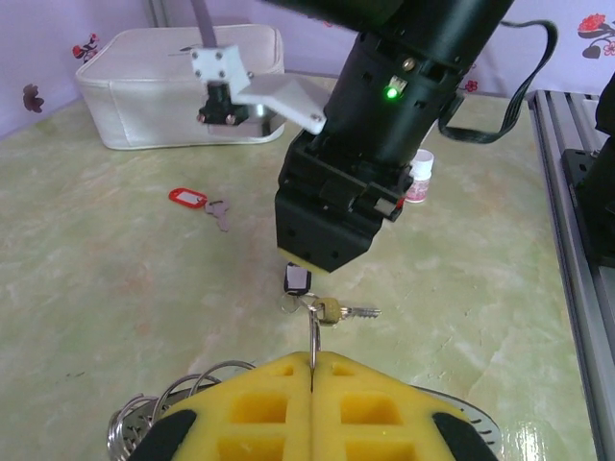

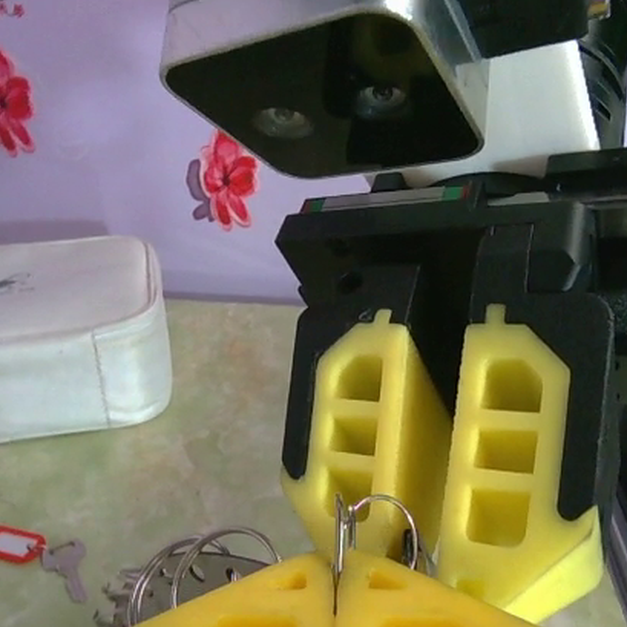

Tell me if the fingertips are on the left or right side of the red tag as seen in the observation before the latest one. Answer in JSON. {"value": "right"}
